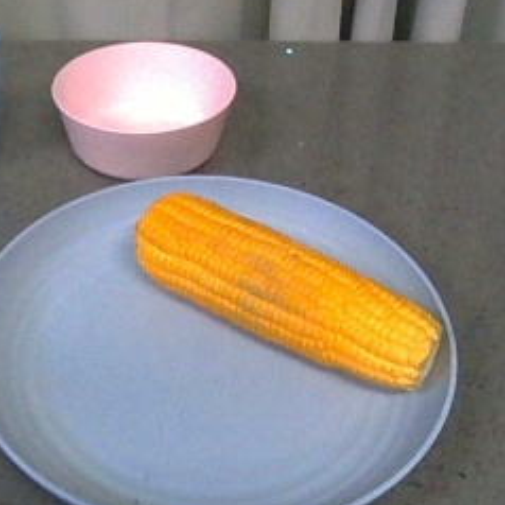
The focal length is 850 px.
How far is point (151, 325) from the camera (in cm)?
42.7
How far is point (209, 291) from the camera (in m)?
0.410
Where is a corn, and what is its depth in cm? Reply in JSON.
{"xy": [228, 264], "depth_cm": 40.3}
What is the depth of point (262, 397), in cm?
38.6
